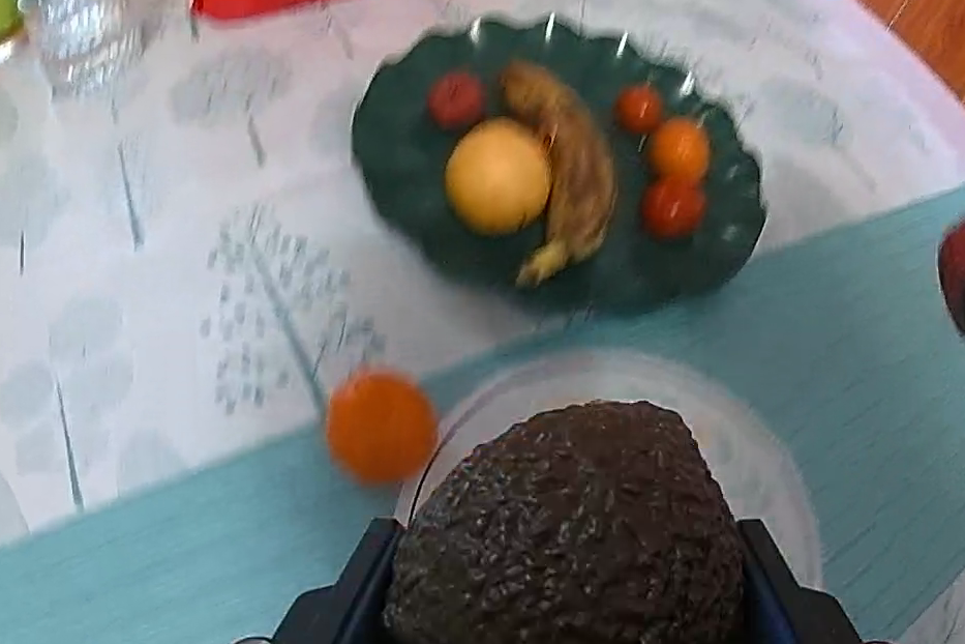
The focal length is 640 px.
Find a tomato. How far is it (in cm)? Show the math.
Pixel: (673, 204)
Edges: (641, 203), (702, 215)
Span in the image = sqrt((702 - 641)^2 + (215 - 203)^2) = 62 px
Real span ≈ 3.5 cm
Depth = focal length * real span / span in the image = 640 * 3.5 / 62 = 36.1 cm
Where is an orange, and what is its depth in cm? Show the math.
Pixel: (381, 419)
Edges: (381, 370), (381, 483)
Span in the image = 483 - 370 = 113 px
Real span ≈ 4.5 cm
Depth = focal length * real span / span in the image = 640 * 4.5 / 113 = 25.5 cm
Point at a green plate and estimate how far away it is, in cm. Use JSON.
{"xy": [403, 153], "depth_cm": 32.9}
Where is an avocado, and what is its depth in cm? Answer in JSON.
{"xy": [564, 607], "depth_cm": 7.8}
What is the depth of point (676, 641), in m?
0.080
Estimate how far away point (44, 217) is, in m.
0.276
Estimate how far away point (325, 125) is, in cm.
34.6
